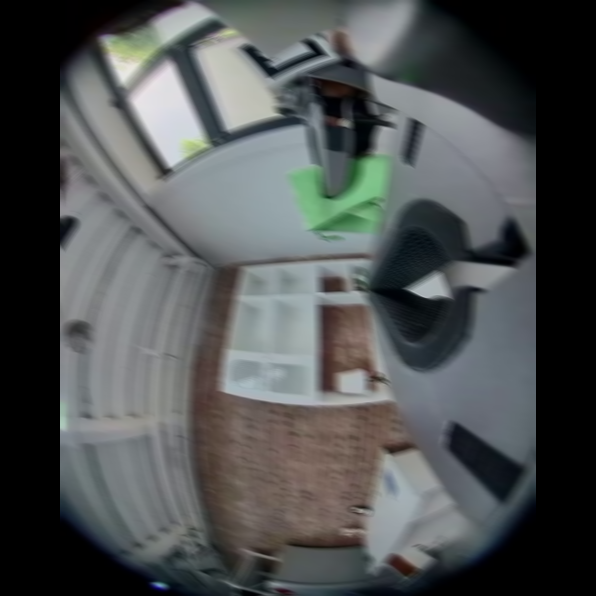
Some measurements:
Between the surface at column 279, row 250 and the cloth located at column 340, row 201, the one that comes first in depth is the cloth located at column 340, row 201.
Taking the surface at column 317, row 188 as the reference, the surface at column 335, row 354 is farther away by 36.9 inches.
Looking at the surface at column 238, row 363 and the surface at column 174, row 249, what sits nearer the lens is the surface at column 238, row 363.
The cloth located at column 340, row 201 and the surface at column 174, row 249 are 70.0 inches apart.
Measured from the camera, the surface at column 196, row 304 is 52.9 inches away.
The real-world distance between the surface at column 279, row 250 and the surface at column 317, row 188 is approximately 53.8 inches.
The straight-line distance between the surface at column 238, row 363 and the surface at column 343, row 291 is 42.6 inches.
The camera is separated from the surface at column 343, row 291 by 51.5 inches.
